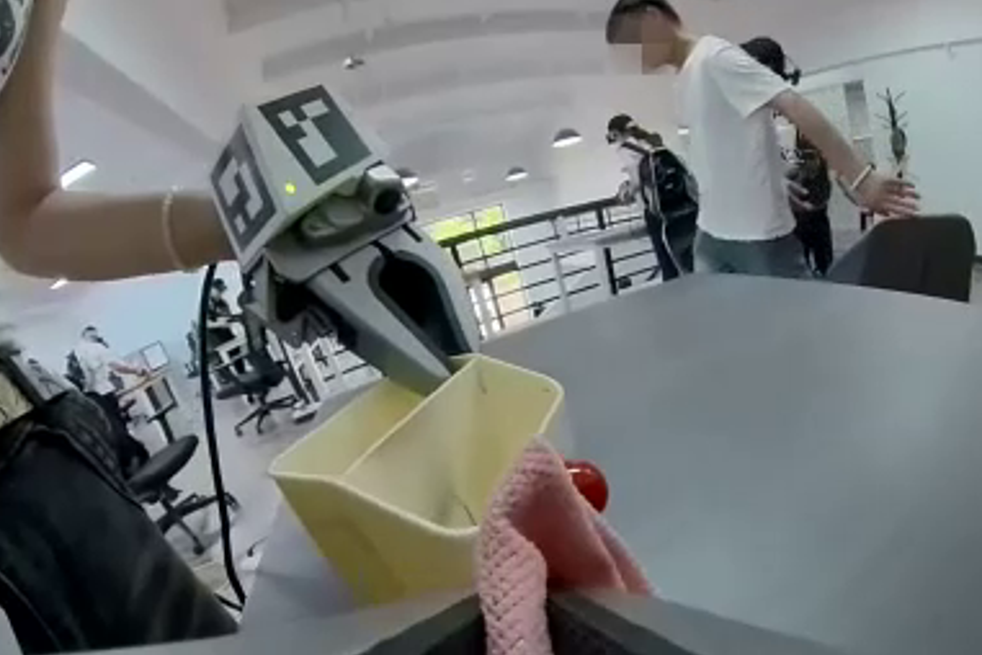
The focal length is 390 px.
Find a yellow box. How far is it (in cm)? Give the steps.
Location: (423, 480)
Endpoints: (328, 555), (556, 382)
Apparent size = sqrt((556 - 328)**2 + (555 - 382)**2) = 286 px
Real size ~ 14.5 cm
Distance = focal length * real size / apparent size = 390 * 14.5 / 286 = 19.8 cm
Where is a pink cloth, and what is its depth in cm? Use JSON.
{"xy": [542, 537], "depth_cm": 9.8}
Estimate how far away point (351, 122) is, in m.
0.187
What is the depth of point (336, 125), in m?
0.178
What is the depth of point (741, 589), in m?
0.158
